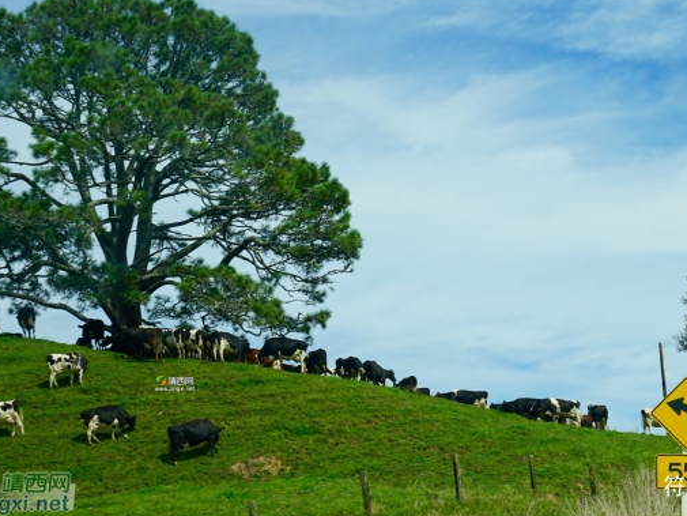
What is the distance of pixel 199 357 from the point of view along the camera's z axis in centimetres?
3376

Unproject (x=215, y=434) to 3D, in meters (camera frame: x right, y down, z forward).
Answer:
(-3.98, 5.53, 24.08)

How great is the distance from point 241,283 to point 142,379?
768cm

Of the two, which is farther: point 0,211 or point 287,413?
point 0,211

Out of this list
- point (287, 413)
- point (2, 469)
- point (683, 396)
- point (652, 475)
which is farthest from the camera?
point (287, 413)

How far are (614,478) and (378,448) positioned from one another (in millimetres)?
7107

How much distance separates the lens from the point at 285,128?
45001mm

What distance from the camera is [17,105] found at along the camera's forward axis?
39060 millimetres

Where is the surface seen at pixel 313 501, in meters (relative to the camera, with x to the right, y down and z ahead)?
(-0.72, 5.95, 18.66)

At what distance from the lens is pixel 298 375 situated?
3223 centimetres

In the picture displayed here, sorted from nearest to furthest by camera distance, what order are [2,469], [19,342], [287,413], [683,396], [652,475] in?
1. [683,396]
2. [652,475]
3. [2,469]
4. [287,413]
5. [19,342]

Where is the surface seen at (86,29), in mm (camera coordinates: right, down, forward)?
(-13757, -12266, 41584)

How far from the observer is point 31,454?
23.3m

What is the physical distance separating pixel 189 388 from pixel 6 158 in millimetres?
17244

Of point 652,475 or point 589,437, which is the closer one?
point 652,475

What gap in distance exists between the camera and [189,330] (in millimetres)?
33869

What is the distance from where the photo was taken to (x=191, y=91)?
122 ft

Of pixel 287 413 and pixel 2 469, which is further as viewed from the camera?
pixel 287 413

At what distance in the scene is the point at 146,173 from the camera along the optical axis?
41092 mm

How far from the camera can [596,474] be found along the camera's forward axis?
22012mm

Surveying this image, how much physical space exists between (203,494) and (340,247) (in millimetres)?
20164

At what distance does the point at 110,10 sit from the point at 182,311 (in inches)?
683

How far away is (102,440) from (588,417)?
2522cm
